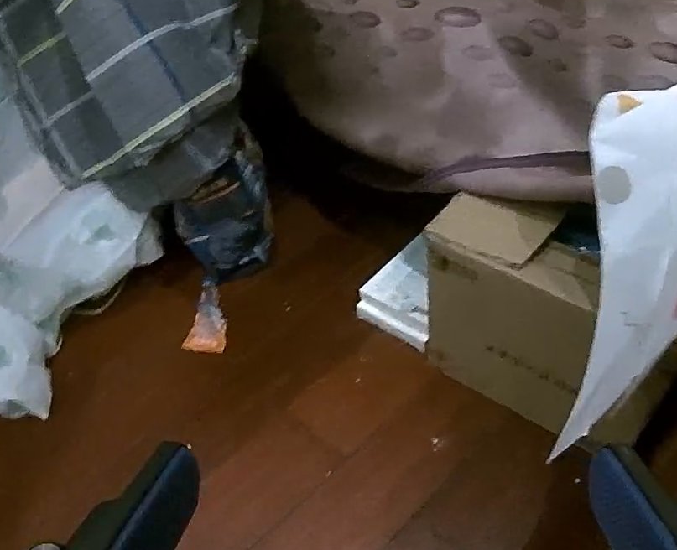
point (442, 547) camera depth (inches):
20.0
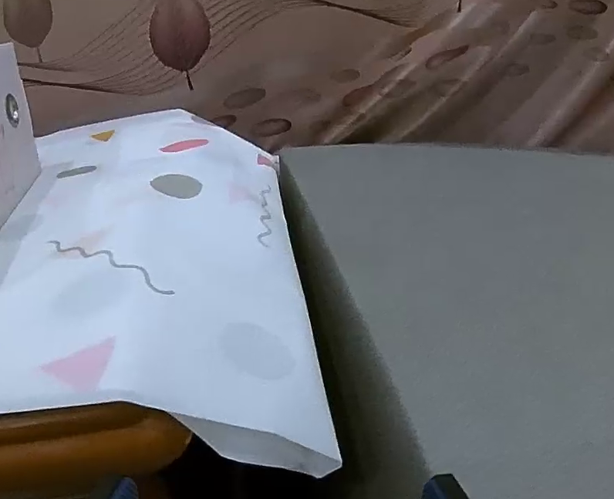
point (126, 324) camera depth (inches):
6.3
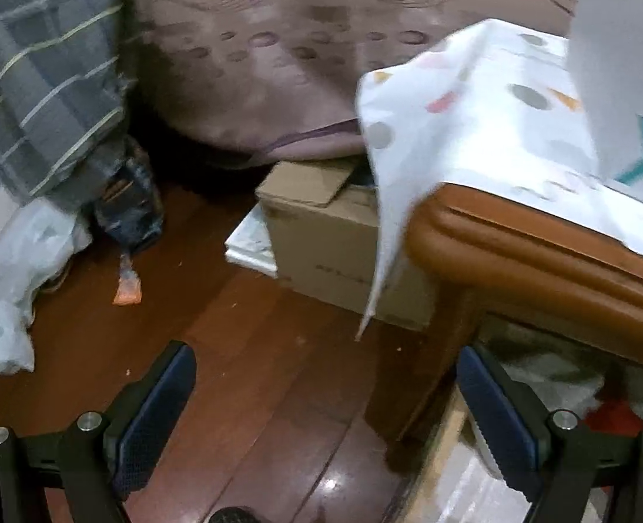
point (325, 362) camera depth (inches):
23.4
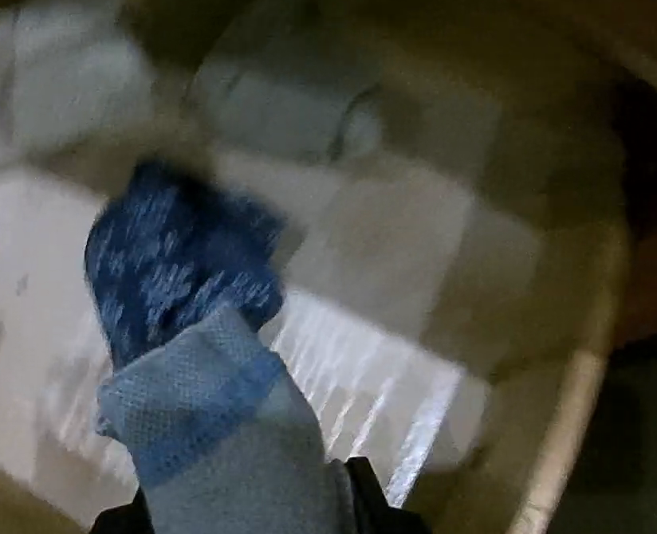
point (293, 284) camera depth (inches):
8.3
